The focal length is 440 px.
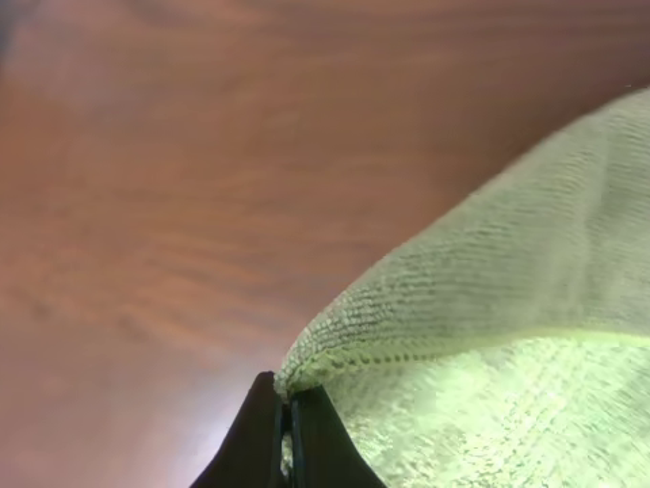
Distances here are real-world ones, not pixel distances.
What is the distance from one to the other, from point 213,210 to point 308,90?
94mm

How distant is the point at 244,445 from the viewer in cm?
6.5

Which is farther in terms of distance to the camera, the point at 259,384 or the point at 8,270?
the point at 8,270

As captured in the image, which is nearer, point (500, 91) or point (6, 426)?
point (500, 91)

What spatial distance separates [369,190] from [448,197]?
4.2cm

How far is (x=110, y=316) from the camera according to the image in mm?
283

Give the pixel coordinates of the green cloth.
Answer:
(530, 354)

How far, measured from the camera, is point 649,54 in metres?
0.219

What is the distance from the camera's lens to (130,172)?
292 millimetres

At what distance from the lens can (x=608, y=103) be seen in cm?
22.0

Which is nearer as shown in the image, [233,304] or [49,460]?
[233,304]

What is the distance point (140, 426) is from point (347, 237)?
17.7cm

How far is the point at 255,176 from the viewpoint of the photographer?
266mm

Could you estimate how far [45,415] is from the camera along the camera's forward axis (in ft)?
0.947

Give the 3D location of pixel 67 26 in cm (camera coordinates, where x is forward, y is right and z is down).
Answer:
(32.7, -20.5, -17.3)

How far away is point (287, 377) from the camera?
0.086 metres

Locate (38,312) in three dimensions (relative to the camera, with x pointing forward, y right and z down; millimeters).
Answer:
(301, -209, 50)

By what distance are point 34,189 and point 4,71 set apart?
0.117 meters
